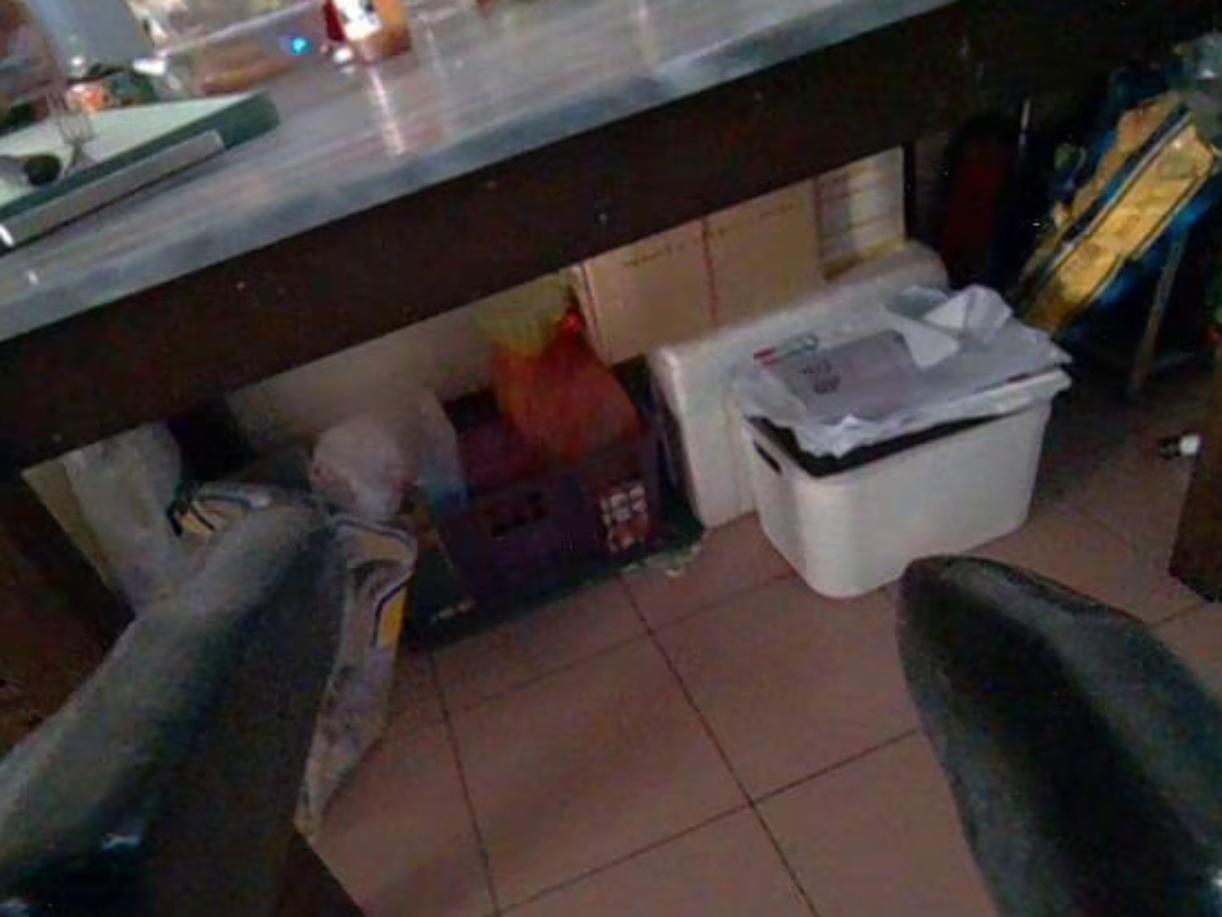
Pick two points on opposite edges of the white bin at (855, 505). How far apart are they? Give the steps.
Real span ~ 31.4 cm
Edge pixels: (758, 511), (1029, 495)
Apparent span = sqrt((1029 - 758)**2 + (511 - 495)**2) = 271 px
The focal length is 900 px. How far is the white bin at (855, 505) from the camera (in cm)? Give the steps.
Distance from the camera = focal length * real span / apparent span = 900 * 31.4 / 271 = 104.3 cm
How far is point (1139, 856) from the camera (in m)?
0.063
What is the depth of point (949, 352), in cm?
96.5
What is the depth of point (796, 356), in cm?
103.3
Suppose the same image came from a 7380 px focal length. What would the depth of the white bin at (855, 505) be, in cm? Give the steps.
Distance from the camera = focal length * real span / apparent span = 7380 * 31.4 / 271 = 855.1 cm
